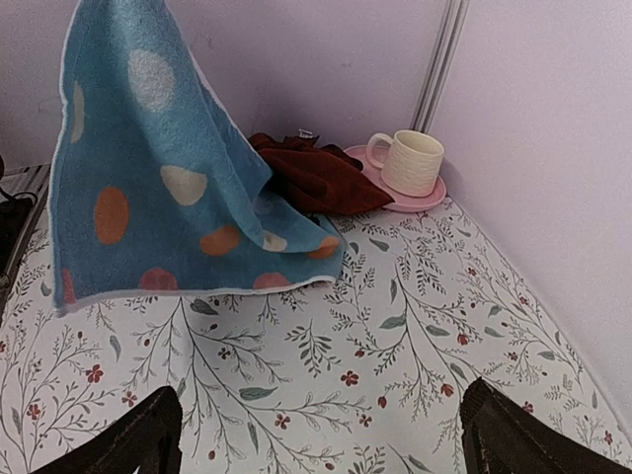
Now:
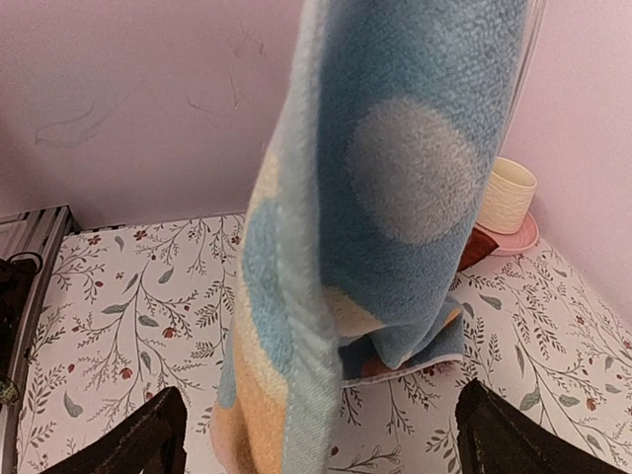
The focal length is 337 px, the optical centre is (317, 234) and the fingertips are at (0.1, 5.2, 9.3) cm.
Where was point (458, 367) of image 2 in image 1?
[330, 286]
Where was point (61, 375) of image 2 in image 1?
[42, 271]
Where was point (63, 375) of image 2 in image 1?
[43, 271]
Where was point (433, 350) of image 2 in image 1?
[311, 272]
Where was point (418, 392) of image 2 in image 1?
[289, 297]
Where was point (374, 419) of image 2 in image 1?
[250, 310]
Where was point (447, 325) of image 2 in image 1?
[324, 251]
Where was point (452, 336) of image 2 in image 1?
[331, 263]
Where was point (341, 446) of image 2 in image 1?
[220, 324]
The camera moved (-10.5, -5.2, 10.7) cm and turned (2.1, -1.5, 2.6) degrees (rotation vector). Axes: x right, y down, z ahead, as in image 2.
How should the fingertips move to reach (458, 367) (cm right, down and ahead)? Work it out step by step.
Match in image 1: (330, 286)
Lens distortion: too large to triangulate
Estimated depth ≈ 28.3 cm
Right of the camera ≈ 13.3 cm
Down from the camera ≈ 12.6 cm
Offset = (right, down, depth) - fingertips = (13.3, 12.6, 28.3) - (0.1, 5.2, 9.3) = (13.2, 7.4, 19.0) cm
If I closed now, would that point be between the fingertips? no
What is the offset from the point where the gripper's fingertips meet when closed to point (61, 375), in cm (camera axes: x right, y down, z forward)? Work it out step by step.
Match in image 1: (42, 271)
Lens distortion: too large to triangulate
Estimated depth ≈ 22.0 cm
Right of the camera ≈ -22.6 cm
Down from the camera ≈ 12.5 cm
Offset = (right, down, depth) - fingertips = (-22.6, 12.5, 22.0) - (0.1, 5.2, 9.3) = (-22.7, 7.3, 12.7) cm
If I closed now, would that point be between the fingertips? no
